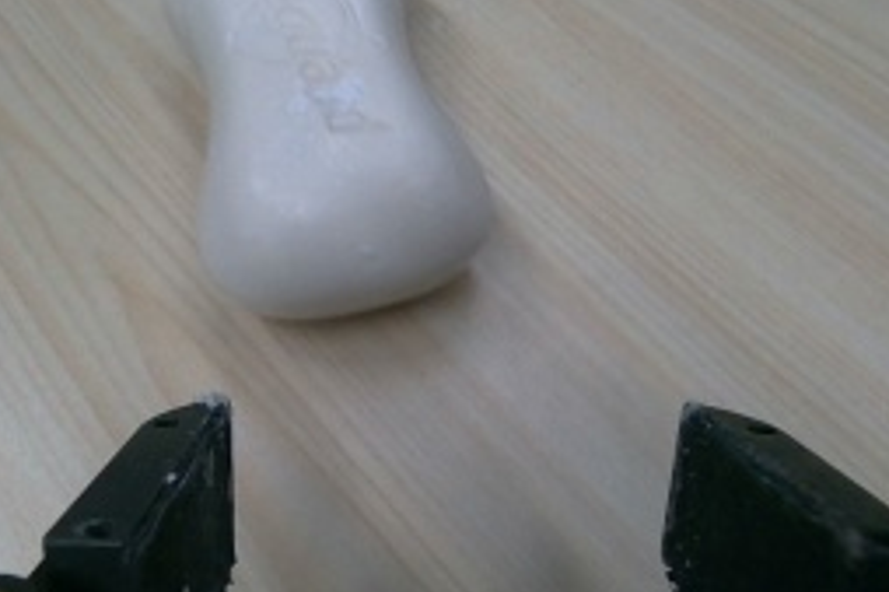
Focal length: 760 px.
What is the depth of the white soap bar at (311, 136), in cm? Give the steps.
Real span ≈ 4.1 cm
Opposite edges: (207, 152), (446, 116)
Apparent span = sqrt((446 - 207)^2 + (152 - 116)^2) = 242 px
Distance from the camera = focal length * real span / apparent span = 760 * 4.1 / 242 = 12.9 cm
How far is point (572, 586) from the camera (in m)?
0.13
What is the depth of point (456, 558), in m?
0.13
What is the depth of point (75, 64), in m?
0.17
